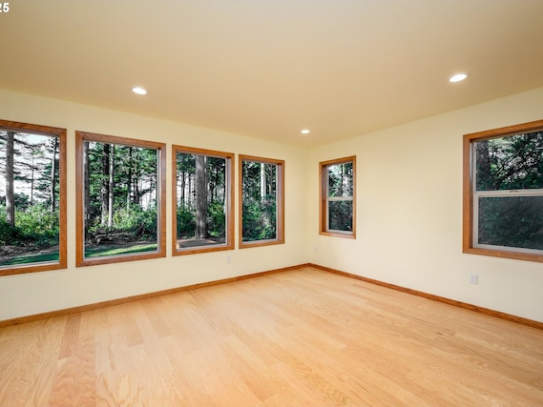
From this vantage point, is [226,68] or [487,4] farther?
[226,68]

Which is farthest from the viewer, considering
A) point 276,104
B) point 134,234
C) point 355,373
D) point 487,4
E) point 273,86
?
point 134,234

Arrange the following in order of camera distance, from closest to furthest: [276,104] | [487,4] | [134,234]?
1. [487,4]
2. [276,104]
3. [134,234]

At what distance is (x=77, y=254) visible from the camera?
2.97m

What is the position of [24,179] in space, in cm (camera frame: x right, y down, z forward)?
(-281, -27, 284)

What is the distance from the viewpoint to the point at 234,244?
167 inches

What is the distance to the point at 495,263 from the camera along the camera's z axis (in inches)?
114

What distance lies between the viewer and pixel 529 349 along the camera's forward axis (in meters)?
2.21

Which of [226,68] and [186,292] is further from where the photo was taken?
[186,292]

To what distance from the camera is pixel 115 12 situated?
1567 mm

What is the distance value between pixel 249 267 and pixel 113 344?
2.37 meters

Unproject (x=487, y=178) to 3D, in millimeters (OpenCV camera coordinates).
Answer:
(2621, -302, 3043)

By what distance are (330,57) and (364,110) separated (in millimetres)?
1303

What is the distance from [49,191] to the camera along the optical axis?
9.62ft

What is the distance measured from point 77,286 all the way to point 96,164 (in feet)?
5.01

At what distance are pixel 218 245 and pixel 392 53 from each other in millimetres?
3428

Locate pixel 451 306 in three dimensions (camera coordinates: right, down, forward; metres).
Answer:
(2.27, 1.30, 3.15)

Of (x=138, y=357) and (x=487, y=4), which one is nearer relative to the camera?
(x=487, y=4)

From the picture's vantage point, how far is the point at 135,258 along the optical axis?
3349mm

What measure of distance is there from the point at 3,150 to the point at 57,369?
7.93 ft

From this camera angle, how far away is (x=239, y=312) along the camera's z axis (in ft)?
9.81

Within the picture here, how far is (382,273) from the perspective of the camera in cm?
396

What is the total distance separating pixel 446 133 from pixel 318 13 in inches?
104
